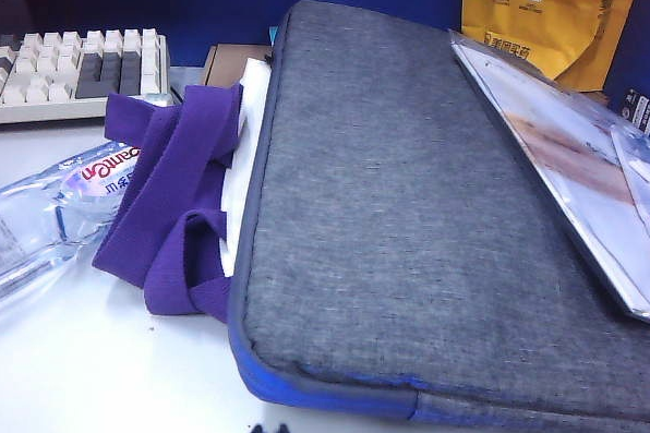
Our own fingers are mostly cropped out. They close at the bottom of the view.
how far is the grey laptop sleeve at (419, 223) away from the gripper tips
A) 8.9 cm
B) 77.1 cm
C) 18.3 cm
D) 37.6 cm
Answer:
C)
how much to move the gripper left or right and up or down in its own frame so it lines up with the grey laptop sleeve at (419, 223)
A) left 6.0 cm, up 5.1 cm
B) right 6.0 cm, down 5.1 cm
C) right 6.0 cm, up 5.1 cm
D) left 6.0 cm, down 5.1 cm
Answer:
B)
